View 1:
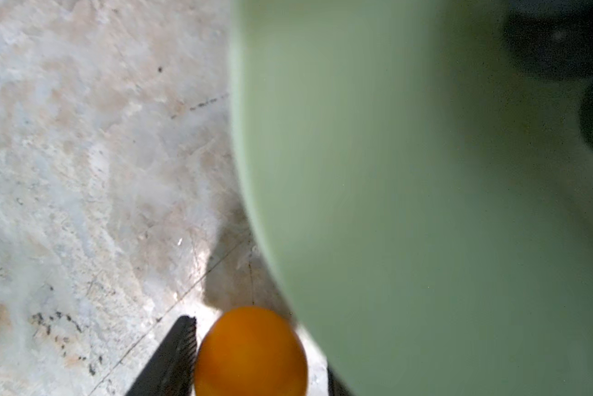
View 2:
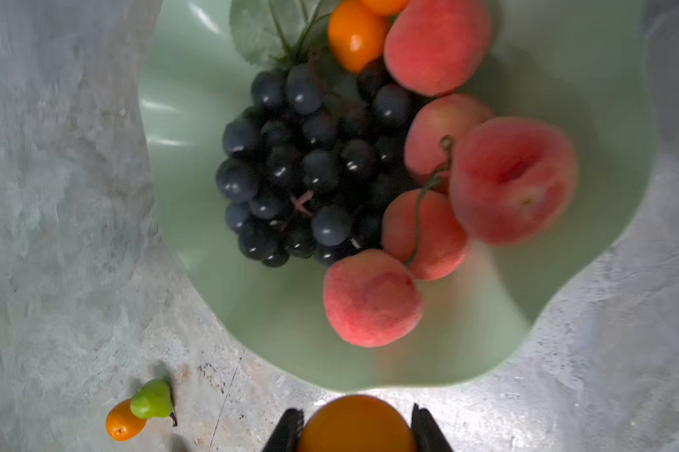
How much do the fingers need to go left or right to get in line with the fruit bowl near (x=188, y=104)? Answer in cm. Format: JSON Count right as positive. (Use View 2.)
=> {"right_cm": -9.0}
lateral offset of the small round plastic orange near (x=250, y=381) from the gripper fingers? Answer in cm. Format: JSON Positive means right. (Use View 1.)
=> {"right_cm": -0.1}
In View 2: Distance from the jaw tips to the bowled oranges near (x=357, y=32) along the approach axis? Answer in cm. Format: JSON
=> {"result_cm": 12.4}
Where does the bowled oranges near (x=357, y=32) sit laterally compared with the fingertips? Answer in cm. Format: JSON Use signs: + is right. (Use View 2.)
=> {"right_cm": 0.4}
